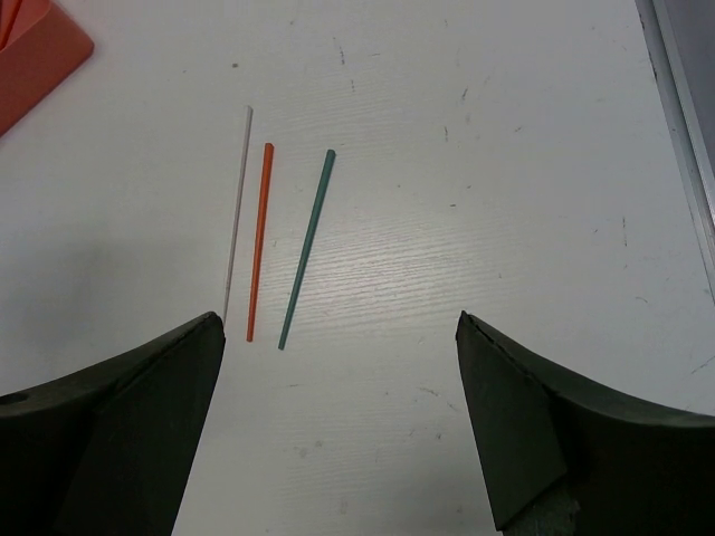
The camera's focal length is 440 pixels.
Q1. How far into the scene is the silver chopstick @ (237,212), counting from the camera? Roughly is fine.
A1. Measured from the camera, the silver chopstick @ (237,212) is 42 cm away.

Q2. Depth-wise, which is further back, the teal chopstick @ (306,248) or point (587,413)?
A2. Of the pair the teal chopstick @ (306,248) and point (587,413), the one farther out is the teal chopstick @ (306,248).

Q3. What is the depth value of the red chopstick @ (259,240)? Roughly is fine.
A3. The red chopstick @ (259,240) sits 41 cm from the camera.

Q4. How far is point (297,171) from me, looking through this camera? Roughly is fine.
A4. The z-distance from the camera to point (297,171) is 41 cm.

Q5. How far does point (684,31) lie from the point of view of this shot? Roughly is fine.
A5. The camera sees point (684,31) at a depth of 40 cm.

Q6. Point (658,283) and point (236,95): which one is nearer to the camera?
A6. In the comparison between point (658,283) and point (236,95), the closer to the camera is point (658,283).

